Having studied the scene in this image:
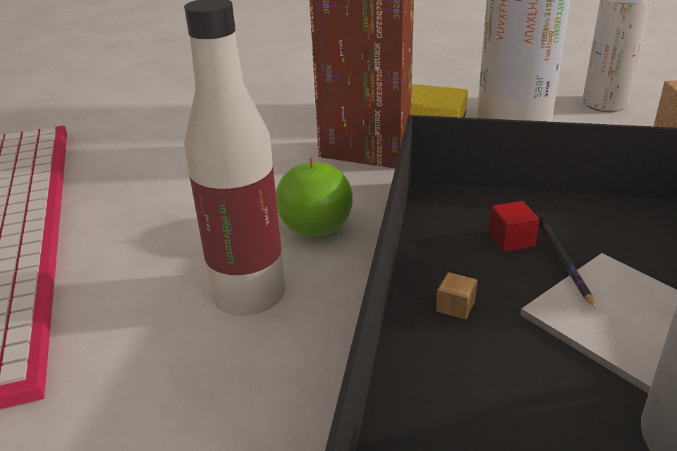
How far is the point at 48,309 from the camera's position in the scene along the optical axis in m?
0.525

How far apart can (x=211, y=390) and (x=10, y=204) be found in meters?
0.322

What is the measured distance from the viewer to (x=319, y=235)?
1.952ft

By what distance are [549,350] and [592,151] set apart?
232 mm

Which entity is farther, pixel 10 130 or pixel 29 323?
pixel 10 130

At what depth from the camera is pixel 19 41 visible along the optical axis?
3.658 feet

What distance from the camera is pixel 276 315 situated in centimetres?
52.5

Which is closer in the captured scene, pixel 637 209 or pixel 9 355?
pixel 9 355

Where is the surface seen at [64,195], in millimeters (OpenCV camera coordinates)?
(-280, -31, 690)

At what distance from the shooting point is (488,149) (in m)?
0.646

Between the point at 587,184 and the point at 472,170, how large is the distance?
10.9cm

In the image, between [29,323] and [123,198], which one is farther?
[123,198]

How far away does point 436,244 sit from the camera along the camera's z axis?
1.938 ft

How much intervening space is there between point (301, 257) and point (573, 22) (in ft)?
2.452

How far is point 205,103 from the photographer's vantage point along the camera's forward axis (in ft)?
1.452

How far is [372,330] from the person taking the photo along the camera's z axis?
17.87 inches

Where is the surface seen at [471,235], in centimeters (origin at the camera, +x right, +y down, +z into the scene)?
(11.8, 0.8, 60.1)
